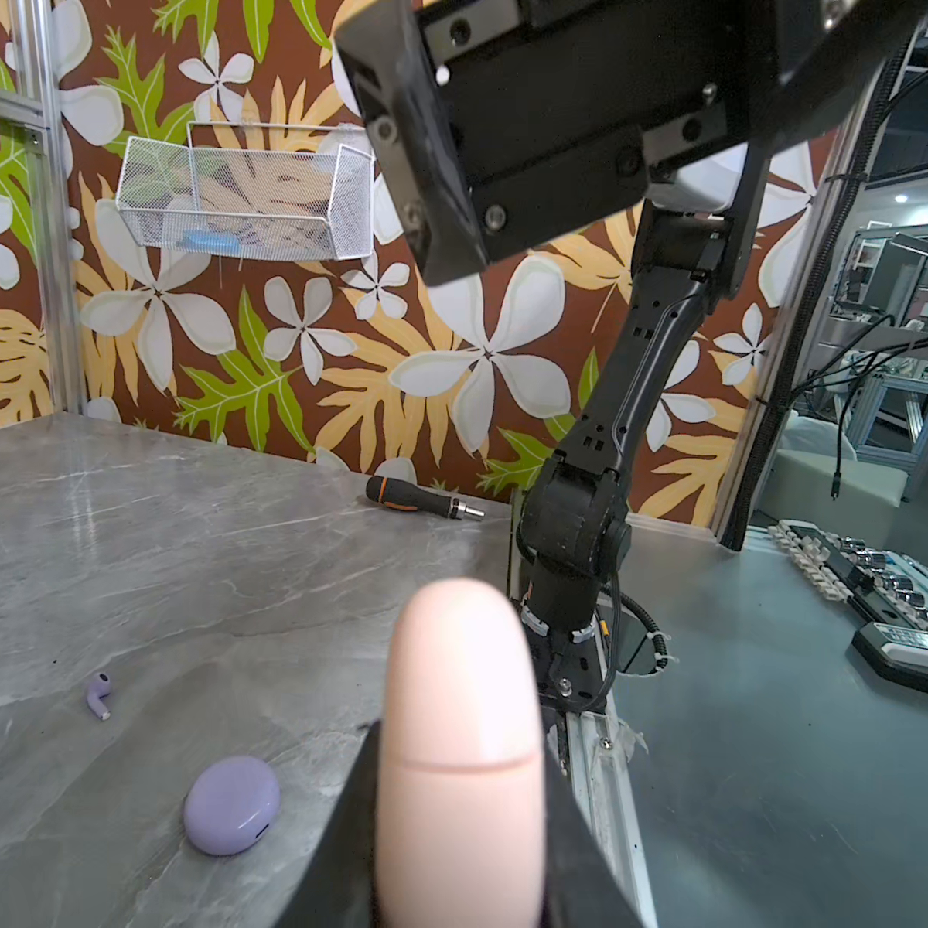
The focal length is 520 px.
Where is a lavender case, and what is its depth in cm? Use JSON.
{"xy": [232, 806], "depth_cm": 28.6}
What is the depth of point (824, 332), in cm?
63.1
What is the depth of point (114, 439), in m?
0.74
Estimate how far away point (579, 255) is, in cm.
67.1
